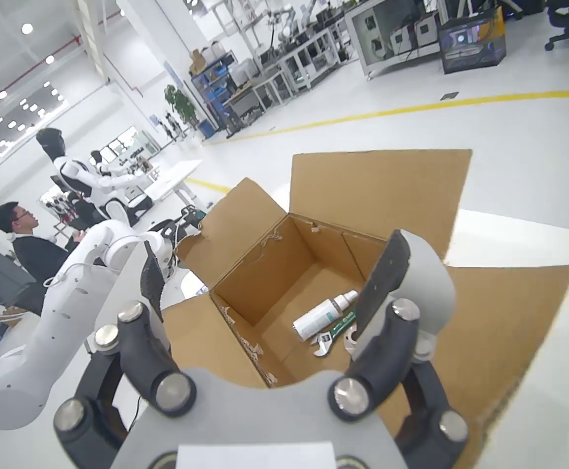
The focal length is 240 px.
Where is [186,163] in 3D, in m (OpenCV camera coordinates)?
(-1.063, -0.757, 2.445)

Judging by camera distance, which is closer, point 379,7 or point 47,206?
point 379,7

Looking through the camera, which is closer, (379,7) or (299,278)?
(299,278)

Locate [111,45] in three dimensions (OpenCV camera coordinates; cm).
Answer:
(-478.5, -525.3, 581.1)

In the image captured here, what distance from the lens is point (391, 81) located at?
2905 mm

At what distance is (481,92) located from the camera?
6.055 feet

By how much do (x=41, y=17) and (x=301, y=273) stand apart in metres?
8.904

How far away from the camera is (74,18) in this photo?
5.358 metres

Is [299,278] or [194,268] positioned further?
[299,278]

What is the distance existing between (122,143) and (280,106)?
197.69 inches

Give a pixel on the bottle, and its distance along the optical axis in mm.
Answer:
(323,313), 445 mm

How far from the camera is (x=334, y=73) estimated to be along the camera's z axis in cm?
473.8

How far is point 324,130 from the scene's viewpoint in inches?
112.50

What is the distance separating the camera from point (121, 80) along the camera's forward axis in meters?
6.235

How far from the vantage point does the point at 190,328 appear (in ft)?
1.243

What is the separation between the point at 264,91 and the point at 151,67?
12.735 feet

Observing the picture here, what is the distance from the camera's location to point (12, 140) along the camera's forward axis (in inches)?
222.08

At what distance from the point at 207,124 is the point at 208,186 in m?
4.274
